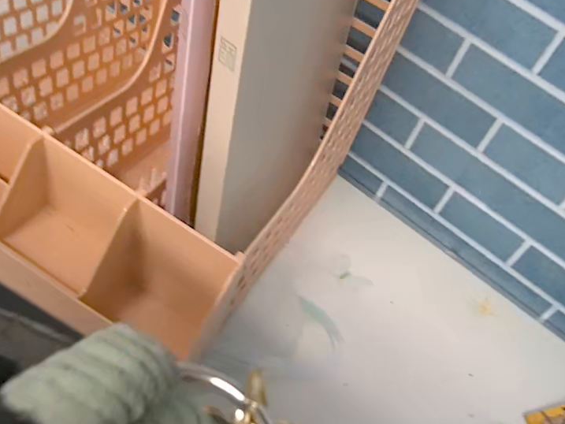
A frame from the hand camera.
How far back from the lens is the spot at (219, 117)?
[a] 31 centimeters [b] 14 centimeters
a
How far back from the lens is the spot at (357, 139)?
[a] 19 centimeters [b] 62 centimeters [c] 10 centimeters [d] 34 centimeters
b
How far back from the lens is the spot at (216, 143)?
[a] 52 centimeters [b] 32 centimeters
b
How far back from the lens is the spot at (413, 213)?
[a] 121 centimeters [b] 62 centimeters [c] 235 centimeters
b
